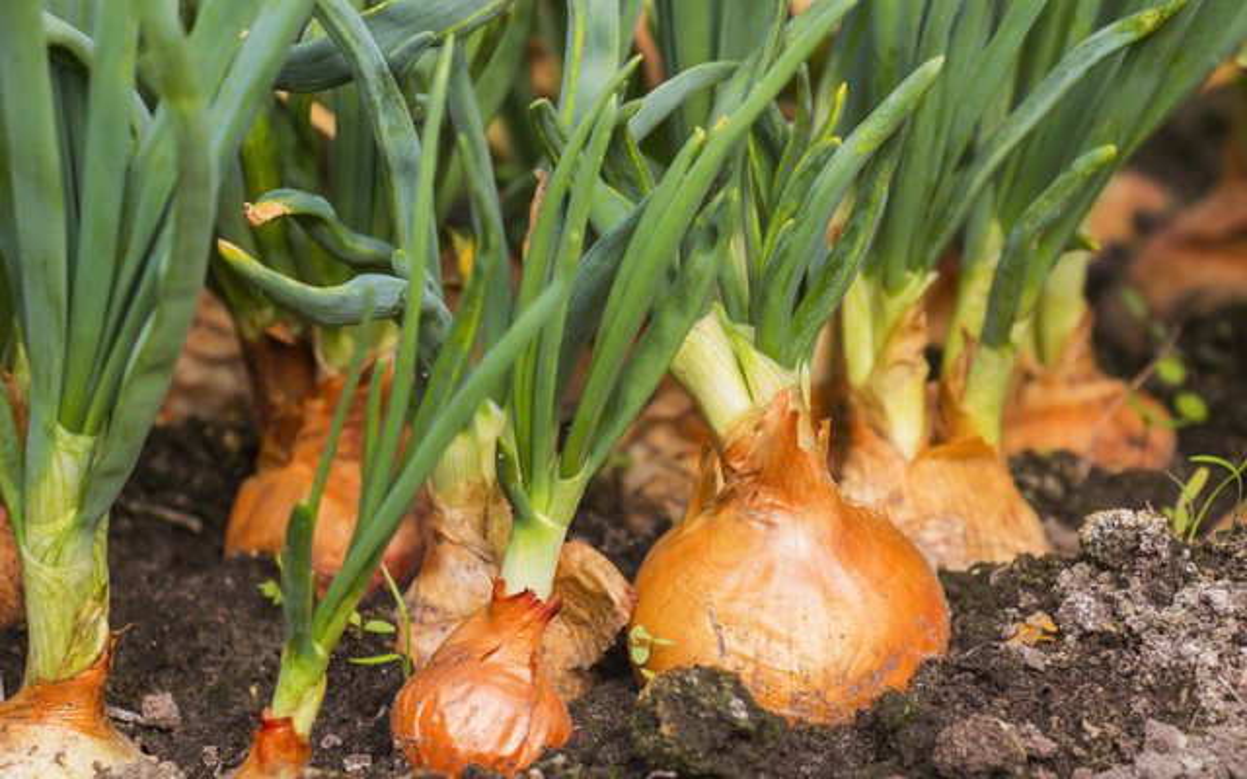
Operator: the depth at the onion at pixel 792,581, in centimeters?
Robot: 32.9 centimeters.
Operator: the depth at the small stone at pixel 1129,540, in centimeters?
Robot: 34.9 centimeters.
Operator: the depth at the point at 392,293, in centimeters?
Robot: 32.2 centimeters.
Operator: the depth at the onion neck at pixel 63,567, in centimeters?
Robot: 32.0 centimeters.
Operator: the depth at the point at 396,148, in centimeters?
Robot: 34.2 centimeters.
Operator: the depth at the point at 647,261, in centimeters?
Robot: 30.2 centimeters.
